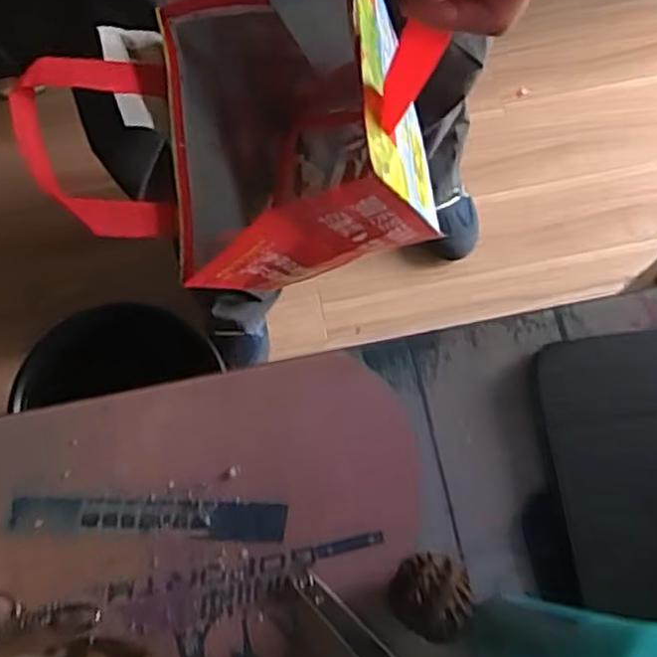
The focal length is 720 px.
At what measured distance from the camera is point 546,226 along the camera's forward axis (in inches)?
49.26

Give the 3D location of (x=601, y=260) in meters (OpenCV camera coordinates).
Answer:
(0.463, -0.114, 1.225)

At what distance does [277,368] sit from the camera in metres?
0.424

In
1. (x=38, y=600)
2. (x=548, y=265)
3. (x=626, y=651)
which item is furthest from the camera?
(x=548, y=265)

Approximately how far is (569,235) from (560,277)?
8.0 cm

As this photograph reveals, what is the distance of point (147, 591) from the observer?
15.24 inches

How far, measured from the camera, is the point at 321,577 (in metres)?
0.388

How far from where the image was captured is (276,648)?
38.2 cm

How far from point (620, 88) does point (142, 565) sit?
4.373ft

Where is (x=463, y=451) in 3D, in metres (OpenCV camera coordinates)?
(0.077, 0.070, 0.409)

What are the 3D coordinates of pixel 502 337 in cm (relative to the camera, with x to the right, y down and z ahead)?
(10.4, 0.5, 43.1)

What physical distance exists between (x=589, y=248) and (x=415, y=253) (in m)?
0.296

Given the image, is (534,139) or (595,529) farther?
(534,139)

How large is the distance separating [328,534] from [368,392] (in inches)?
3.28

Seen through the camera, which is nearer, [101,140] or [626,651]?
[626,651]

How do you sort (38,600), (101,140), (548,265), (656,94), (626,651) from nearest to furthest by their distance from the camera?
(626,651) → (38,600) → (101,140) → (548,265) → (656,94)

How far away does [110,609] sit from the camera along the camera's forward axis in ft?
1.259

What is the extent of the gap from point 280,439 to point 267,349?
756 millimetres

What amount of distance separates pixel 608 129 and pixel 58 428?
123.5 centimetres

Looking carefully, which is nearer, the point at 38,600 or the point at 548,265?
the point at 38,600

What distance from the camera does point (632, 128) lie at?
1.353 metres

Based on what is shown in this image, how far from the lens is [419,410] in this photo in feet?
1.370

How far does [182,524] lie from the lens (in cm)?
39.7
